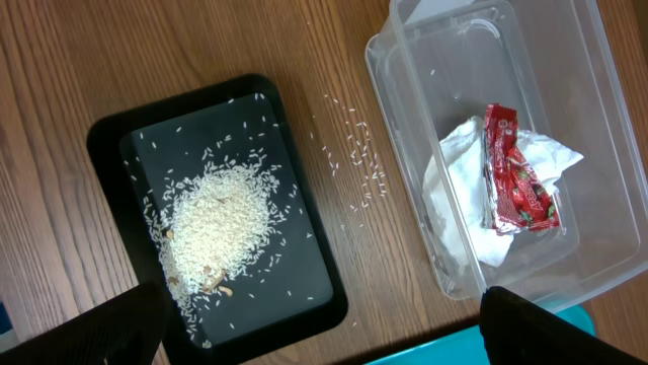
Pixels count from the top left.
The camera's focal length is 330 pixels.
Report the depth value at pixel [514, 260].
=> 39.8 centimeters
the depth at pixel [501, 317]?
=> 8.5 centimeters
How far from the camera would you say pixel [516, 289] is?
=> 40.7 centimeters
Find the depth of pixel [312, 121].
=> 36.9 centimeters
